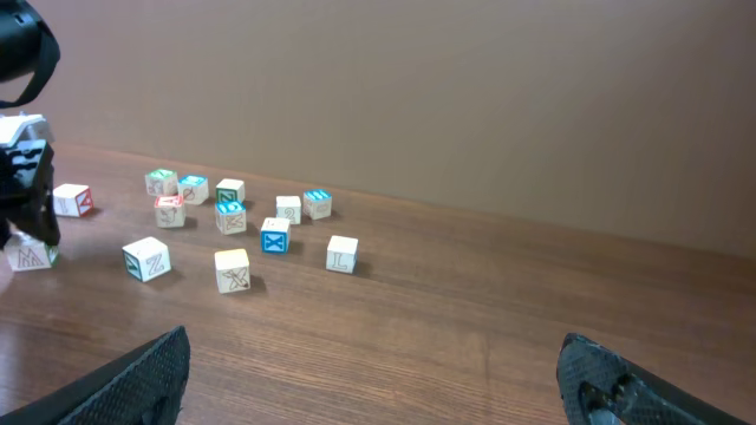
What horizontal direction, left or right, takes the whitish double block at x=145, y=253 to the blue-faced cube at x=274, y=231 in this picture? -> right
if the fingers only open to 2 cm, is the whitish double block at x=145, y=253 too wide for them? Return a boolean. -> true
